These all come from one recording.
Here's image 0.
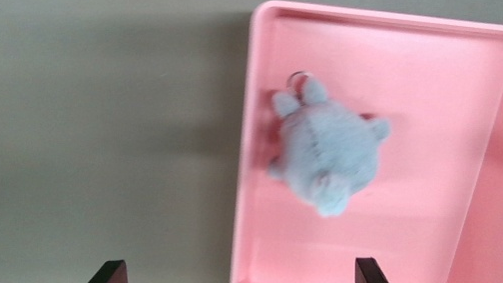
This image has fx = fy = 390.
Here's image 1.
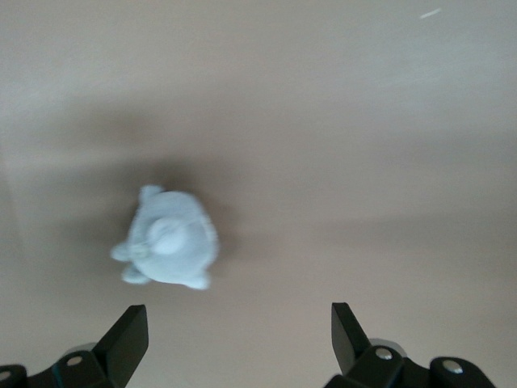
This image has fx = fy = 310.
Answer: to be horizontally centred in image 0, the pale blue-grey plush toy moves left.
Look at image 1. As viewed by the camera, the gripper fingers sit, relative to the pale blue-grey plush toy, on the right.
